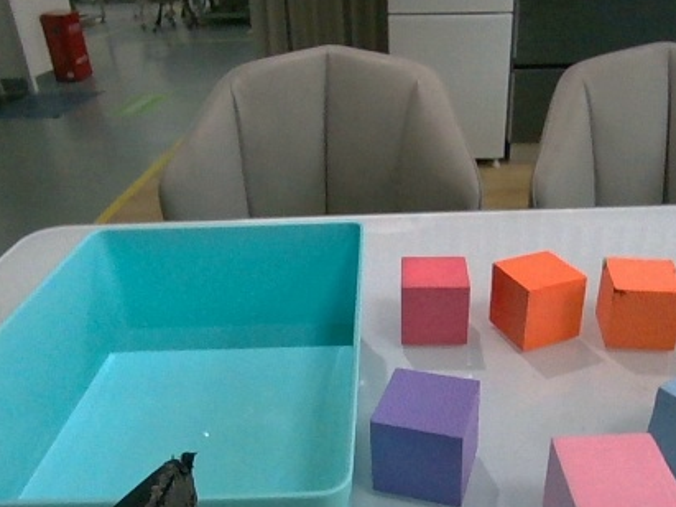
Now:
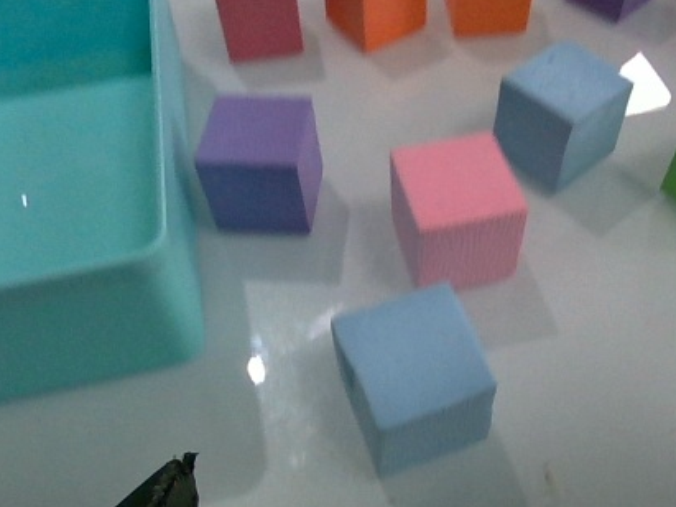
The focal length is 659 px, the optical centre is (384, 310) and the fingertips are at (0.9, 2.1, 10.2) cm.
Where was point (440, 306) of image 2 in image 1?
out of view
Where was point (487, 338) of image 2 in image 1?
out of view
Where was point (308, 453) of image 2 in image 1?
out of view
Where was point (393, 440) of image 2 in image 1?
out of view
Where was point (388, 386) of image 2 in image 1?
out of view
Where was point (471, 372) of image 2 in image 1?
out of view
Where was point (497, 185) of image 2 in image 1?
[660, 485]
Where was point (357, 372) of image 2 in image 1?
out of view
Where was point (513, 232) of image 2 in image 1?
out of view
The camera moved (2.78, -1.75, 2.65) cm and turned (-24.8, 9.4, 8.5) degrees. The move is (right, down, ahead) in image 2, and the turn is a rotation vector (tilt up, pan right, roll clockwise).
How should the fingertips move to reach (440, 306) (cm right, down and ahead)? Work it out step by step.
In image 1: out of view, so can't triangulate
Depth ≈ 30.1 cm
Right of the camera = (x - centre x) * depth / focal length = (440 - 384) * 30.1 / 659 = 2.6 cm
Down from the camera = (y - centre y) * depth / focal length = (306 - 310) * 30.1 / 659 = -0.2 cm
From the fingertips = (right, down, depth) - fingertips = (2.6, -0.2, 30.1) - (0.9, 2.1, 10.2) = (1.7, -2.3, 19.9) cm
Between the fingers? no
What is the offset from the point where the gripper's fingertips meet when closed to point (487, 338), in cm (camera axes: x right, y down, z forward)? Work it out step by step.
In image 1: out of view, so can't triangulate
Depth ≈ 36.6 cm
Right of the camera = (x - centre x) * depth / focal length = (487 - 384) * 36.6 / 659 = 5.7 cm
Down from the camera = (y - centre y) * depth / focal length = (338 - 310) * 36.6 / 659 = 1.6 cm
From the fingertips = (right, down, depth) - fingertips = (5.7, 1.6, 36.6) - (0.9, 2.1, 10.2) = (4.8, -0.5, 26.4) cm
Between the fingers? no
